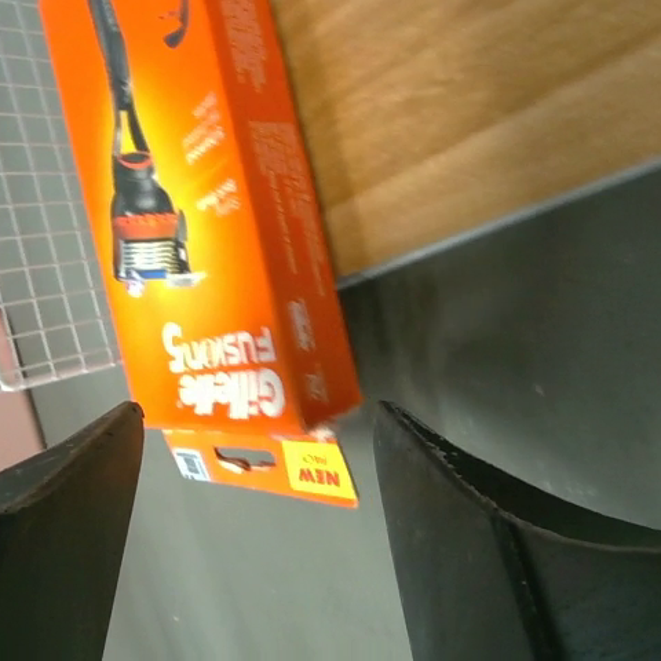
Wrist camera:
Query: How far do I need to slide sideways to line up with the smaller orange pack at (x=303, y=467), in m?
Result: Best guess: 0.013 m right.
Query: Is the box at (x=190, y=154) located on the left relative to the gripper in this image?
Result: Yes.
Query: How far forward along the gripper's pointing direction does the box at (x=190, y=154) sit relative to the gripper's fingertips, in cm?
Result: Roughly 6.0 cm.
